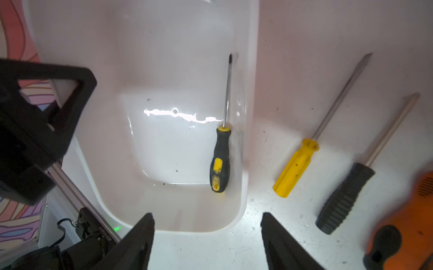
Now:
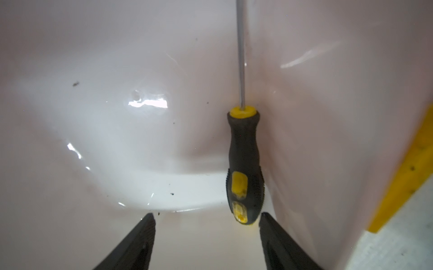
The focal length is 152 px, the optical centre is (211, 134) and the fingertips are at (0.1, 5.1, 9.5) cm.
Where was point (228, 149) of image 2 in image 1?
[214, 147]
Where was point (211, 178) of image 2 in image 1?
[202, 166]
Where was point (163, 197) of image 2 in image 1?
[170, 172]
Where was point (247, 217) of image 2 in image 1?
[219, 186]
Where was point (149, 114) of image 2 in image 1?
[179, 121]
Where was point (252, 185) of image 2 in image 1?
[224, 166]
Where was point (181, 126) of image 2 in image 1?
[193, 131]
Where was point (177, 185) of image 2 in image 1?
[181, 166]
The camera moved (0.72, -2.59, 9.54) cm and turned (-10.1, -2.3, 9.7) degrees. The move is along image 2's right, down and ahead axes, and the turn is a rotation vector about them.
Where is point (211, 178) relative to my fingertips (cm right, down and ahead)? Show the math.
Same point in image 1: (202, 166)
Lens distortion: small
Corrected for the turn = (202, 166) rotated by (10.1, 2.3, -9.7) degrees = (211, 139)
Shift in y = 139 - 178 = -39 px
Pixels from centre = 139 - 134 = 5 px
Depth = (focal length * move down - pixels from centre * move ahead) / shift = (152 * (-2.59) - 5 * 9.54) / (-39) = (-393.68 - 47.7) / (-39) = -441.38 / (-39) = 11.3 cm
Right of the camera ~ 0.0 cm
Down from the camera ~ 3.1 cm
From the fingertips = (right, down, depth) - fingertips = (0.0, 3.1, 11.3) - (0.1, 5.1, 9.5) = (-0.1, -2.0, 1.8) cm
Between the fingers? no
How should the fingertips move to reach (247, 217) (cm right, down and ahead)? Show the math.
Same point in image 1: (219, 186)
Lens distortion: small
Corrected for the turn = (219, 186) rotated by (10.1, 2.3, -9.7) degrees = (231, 155)
Shift in y = 155 - 217 = -62 px
Pixels from centre = 155 - 134 = 21 px
Depth = (focal length * move down - pixels from centre * move ahead) / shift = (152 * (-2.59) - 21 * 9.54) / (-62) = (-393.68 - 200.34) / (-62) = -594.02 / (-62) = 9.6 cm
Right of the camera ~ 2.3 cm
Down from the camera ~ 4.9 cm
From the fingertips = (right, down, depth) - fingertips = (2.3, 4.9, 9.6) - (0.1, 5.1, 9.5) = (2.2, -0.2, 0.1) cm
Between the fingers? maybe
